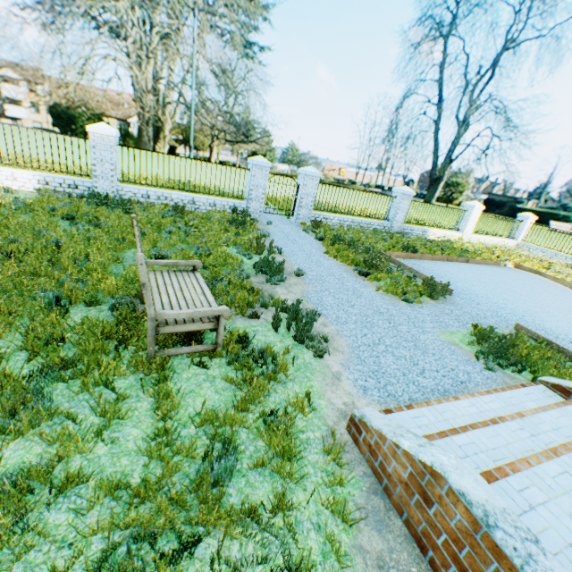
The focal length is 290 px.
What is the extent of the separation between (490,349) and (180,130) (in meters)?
65.8

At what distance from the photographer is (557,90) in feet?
169

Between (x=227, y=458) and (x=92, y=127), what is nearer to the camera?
(x=227, y=458)

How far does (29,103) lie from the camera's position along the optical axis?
4462 centimetres

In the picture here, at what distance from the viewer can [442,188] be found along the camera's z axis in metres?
65.1

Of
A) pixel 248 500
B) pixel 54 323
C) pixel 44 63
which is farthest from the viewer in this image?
pixel 44 63

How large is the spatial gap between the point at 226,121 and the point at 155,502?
223ft

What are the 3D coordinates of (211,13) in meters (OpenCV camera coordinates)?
(-12.73, -46.42, 48.78)

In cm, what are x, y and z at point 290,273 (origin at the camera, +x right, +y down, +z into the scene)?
(10, -30, 719)

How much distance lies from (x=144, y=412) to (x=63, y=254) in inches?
161

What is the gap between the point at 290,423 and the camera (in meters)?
3.03

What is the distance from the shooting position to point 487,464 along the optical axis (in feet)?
8.49

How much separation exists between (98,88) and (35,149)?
39707 millimetres

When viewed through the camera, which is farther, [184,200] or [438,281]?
[184,200]

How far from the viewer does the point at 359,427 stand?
2910 millimetres

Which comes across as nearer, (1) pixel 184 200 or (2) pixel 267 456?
(2) pixel 267 456

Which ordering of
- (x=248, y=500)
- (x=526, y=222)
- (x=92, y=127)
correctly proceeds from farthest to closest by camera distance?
(x=526, y=222), (x=92, y=127), (x=248, y=500)

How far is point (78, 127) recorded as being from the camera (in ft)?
162

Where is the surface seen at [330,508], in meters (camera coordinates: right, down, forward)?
(0.37, 1.85, 2.37)

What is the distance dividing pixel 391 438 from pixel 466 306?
6.18m

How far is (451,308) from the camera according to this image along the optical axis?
280 inches

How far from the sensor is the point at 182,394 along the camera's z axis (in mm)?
2969

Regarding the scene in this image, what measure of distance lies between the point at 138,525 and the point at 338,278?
20.4ft
